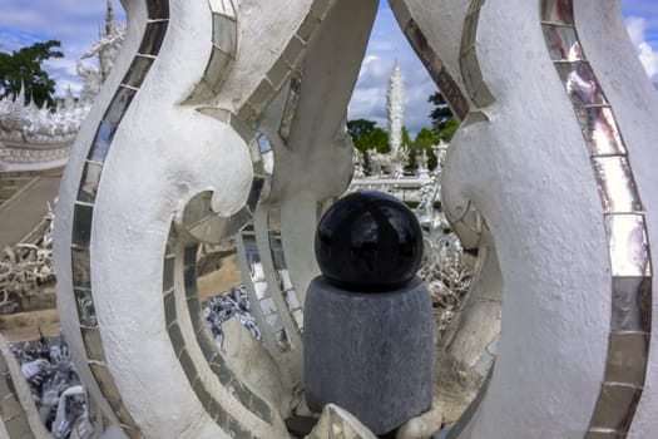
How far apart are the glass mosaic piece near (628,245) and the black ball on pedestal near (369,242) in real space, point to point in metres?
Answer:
approx. 0.51 m
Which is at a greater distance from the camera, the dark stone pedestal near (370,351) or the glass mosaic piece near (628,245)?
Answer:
the dark stone pedestal
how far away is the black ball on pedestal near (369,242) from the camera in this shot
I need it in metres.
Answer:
approx. 1.56 m
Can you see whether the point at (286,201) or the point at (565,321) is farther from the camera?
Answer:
the point at (286,201)
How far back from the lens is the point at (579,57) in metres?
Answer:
approx. 1.22 m
